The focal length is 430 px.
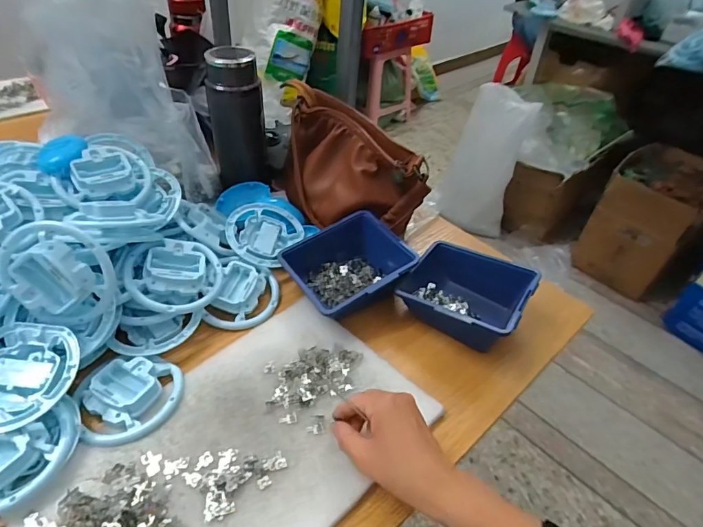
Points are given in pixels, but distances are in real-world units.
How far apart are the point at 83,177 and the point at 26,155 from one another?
4.62 inches

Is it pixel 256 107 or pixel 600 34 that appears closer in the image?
pixel 256 107

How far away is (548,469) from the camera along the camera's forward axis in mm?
1094

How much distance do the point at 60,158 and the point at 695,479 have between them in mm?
1459

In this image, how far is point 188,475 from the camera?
0.377m

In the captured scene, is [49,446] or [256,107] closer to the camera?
[49,446]

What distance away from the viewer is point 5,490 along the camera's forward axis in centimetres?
35.1

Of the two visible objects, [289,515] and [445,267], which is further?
[445,267]

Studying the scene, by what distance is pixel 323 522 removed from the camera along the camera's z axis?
36.0 cm

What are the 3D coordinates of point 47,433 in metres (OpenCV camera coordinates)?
(-0.264, 0.148, 0.377)

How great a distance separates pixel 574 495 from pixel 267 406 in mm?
975

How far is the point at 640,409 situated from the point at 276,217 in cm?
117.2

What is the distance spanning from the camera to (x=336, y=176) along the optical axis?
594mm

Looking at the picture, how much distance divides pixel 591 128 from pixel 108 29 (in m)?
1.603

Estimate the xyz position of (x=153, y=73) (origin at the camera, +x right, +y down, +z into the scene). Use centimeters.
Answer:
(-25.6, -24.6, 56.3)

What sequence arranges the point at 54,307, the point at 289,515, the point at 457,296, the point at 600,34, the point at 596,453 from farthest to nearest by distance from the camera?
1. the point at 600,34
2. the point at 596,453
3. the point at 457,296
4. the point at 54,307
5. the point at 289,515

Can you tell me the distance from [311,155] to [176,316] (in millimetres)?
276

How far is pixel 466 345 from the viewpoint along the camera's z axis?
1.659 ft

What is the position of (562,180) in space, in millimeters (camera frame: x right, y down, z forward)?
(719, -283, 1481)

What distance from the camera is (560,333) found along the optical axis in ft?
1.701

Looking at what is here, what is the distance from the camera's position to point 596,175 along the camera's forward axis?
4.606 ft

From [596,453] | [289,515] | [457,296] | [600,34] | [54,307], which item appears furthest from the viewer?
[600,34]

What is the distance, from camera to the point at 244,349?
476 millimetres
